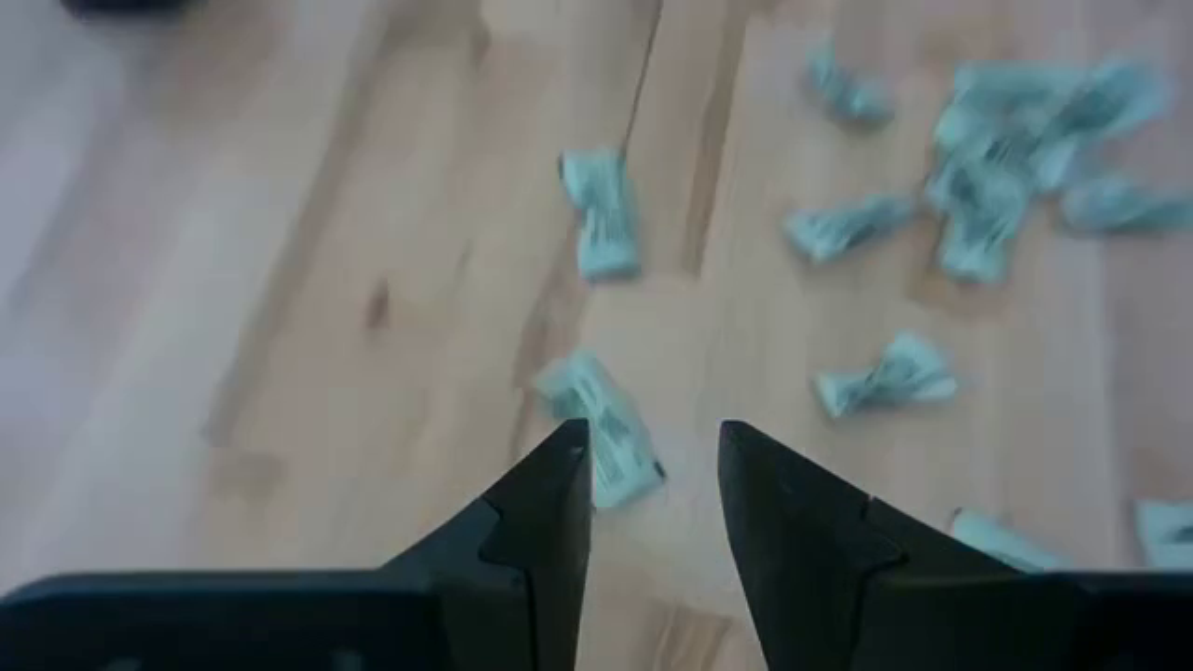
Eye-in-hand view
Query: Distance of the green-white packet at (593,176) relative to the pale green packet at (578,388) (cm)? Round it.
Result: 10 centimetres
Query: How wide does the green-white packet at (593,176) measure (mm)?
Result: 24 millimetres
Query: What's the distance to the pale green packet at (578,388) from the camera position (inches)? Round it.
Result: 9 inches
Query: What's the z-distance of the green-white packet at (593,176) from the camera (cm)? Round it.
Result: 27 centimetres
